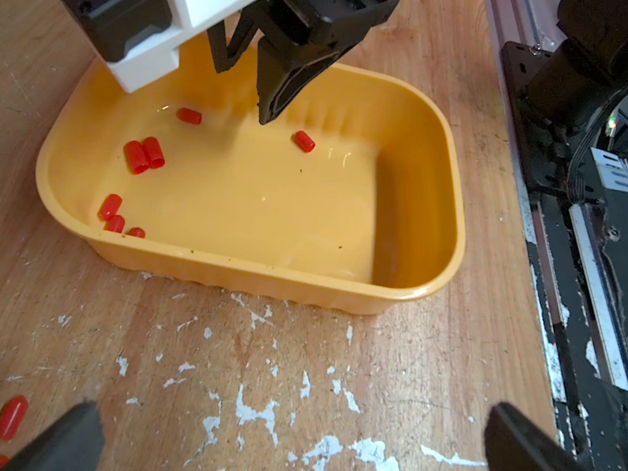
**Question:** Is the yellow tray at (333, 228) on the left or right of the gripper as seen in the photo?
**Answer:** Hmm, right.

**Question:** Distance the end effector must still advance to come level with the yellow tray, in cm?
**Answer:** 19.0 centimeters.

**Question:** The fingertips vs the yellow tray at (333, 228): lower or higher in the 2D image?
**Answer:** In the 2D image, the fingertips appear lower than the yellow tray at (333, 228).

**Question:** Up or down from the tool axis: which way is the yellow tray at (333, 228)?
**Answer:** Shift down.

